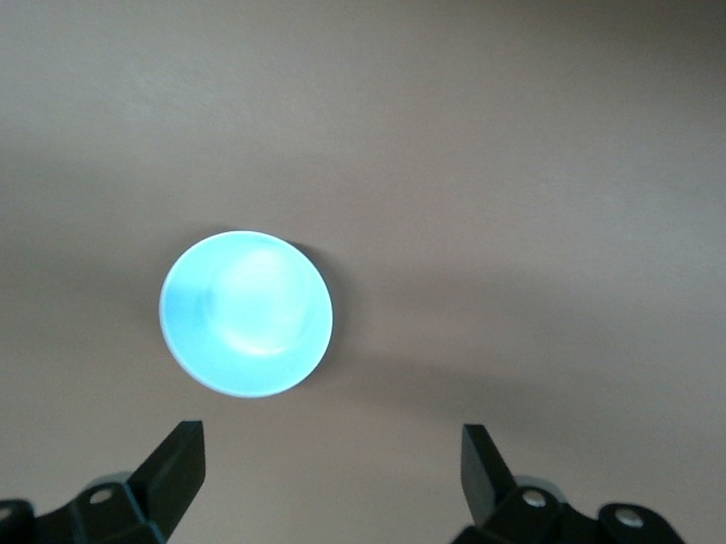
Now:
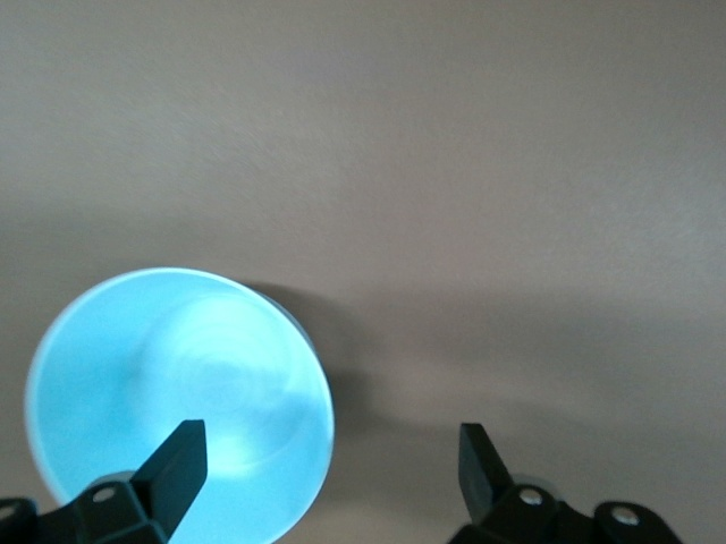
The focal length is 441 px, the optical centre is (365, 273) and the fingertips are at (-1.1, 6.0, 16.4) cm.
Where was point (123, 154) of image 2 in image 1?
[204, 156]
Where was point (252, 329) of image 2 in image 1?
[284, 269]
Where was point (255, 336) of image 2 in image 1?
[286, 274]
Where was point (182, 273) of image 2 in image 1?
[249, 233]
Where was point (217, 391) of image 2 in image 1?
[258, 305]
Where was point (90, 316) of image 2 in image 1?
[188, 260]
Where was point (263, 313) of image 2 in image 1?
[291, 260]
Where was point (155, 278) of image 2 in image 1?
[229, 236]
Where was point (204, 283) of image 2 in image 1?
[257, 239]
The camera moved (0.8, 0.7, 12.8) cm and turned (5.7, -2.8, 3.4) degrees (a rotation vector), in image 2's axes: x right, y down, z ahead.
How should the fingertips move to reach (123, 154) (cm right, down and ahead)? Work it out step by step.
Same point in image 1: (204, 156)
Lens distortion: small
With the camera's turn undone = (204, 156) rotated by (-5.7, 2.8, -3.4) degrees = (226, 212)
Shift in x = 226 - 123 = 103 px
Pixels from centre = 226 - 365 = -139 px
Depth = (focal length × move right - pixels from centre × move ahead) / shift = (441 × 0.8 - (-139) × 12.8) / 103 = (352.8 - (-1779.2)) / 103 = 2132 / 103 = 20.7 cm
Right of the camera ≈ -11.5 cm
Down from the camera ≈ -5.7 cm
Offset = (right, down, depth) - fingertips = (-11.5, -5.7, 20.7) - (-1.1, 6.0, 16.4) = (-10.4, -11.7, 4.3) cm
Between the fingers? no
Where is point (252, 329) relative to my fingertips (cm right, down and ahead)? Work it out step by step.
Same point in image 1: (284, 269)
Lens distortion: small
With the camera's turn undone = (284, 269) rotated by (-5.7, 2.8, -3.4) degrees = (307, 317)
Shift in x = 307 - 252 = 55 px
Pixels from centre = 307 - 365 = -58 px
Depth = (focal length × move right - pixels from centre × move ahead) / shift = (441 × 0.8 - (-58) × 12.8) / 55 = (352.8 - (-742.4)) / 55 = 1095.2 / 55 = 19.9 cm
Right of the camera = (x - centre x) × depth / focal length = (252 - 365) × 19.9 / 441 = -5.1 cm
Down from the camera = (y - centre y) × depth / focal length = (329 - 273) × 19.9 / 441 = 2.5 cm
Offset = (right, down, depth) - fingertips = (-5.1, 2.5, 19.9) - (-1.1, 6.0, 16.4) = (-4.0, -3.5, 3.5) cm
Between the fingers? no
